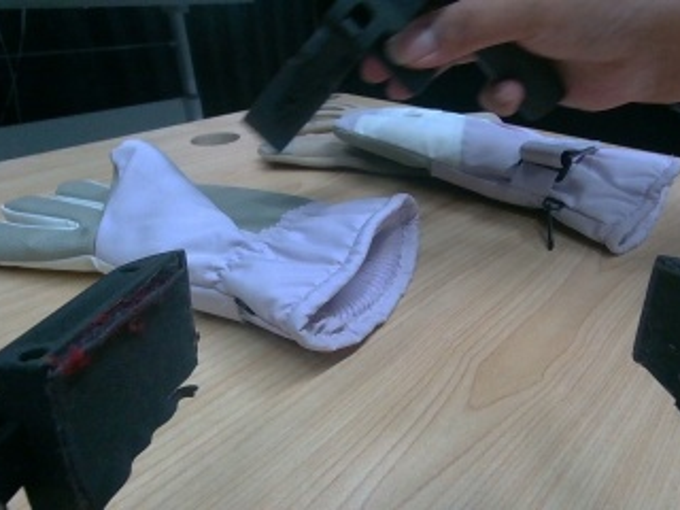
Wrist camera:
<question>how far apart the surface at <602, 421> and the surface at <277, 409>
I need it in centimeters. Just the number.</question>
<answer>11.7</answer>
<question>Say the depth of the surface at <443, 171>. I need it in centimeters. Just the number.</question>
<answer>31.5</answer>
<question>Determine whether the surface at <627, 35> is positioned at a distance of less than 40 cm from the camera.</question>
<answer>Yes.</answer>
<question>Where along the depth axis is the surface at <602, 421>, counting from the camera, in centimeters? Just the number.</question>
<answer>15.8</answer>
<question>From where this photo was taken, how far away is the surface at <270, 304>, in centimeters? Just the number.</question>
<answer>17.5</answer>
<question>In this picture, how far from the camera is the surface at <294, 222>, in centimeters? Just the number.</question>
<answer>23.3</answer>
